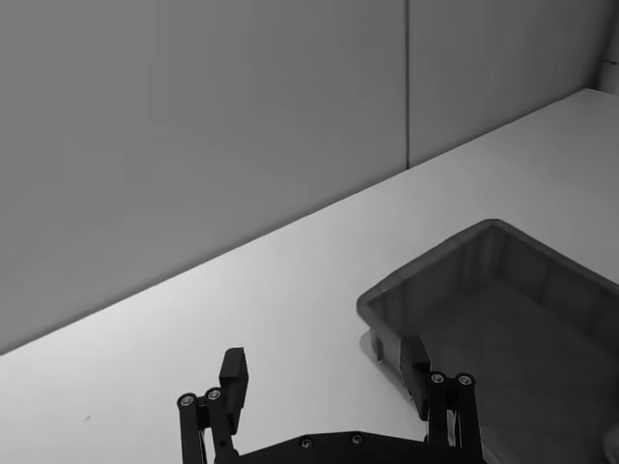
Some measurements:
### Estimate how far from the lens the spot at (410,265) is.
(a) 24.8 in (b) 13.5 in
b

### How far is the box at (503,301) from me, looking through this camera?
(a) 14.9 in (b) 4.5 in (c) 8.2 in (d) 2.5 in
a

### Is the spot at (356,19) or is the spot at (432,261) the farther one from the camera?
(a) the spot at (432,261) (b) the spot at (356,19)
b

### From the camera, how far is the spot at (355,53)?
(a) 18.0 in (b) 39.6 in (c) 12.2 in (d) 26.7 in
a

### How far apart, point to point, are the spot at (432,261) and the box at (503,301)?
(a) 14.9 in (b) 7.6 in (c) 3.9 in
c

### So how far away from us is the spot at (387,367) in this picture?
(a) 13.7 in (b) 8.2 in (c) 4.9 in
a

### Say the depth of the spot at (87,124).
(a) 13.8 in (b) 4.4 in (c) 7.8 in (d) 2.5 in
a

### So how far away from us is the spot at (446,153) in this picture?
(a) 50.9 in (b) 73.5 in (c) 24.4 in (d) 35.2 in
c

